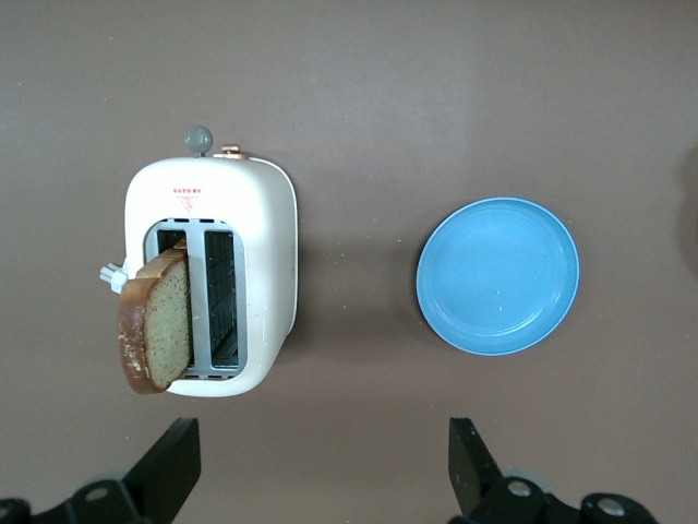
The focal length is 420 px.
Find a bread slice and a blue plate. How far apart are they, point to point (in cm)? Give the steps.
Bread slice: at (154, 306), depth: about 32.0 cm
Blue plate: at (497, 270), depth: about 52.8 cm
Gap in the image plane: about 33.4 cm
Depth gap = 52.8 - 32.0 = 20.8 cm
Total distance = sqrt(gap in the image plane^2 + depth gap^2) = sqrt(33.4^2 + 20.8^2) = 39.3 cm
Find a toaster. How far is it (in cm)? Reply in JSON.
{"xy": [229, 202], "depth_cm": 35.8}
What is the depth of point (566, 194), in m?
0.513
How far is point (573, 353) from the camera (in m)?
0.559
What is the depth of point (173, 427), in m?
0.142
